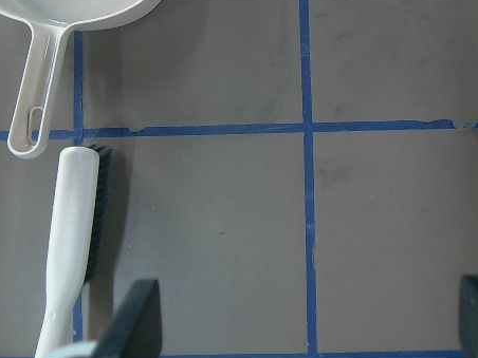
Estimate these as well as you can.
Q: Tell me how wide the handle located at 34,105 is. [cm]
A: 3.4 centimeters.
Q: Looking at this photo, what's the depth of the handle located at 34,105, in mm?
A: 462 millimeters.
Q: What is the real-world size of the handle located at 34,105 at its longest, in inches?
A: 5.0 inches.
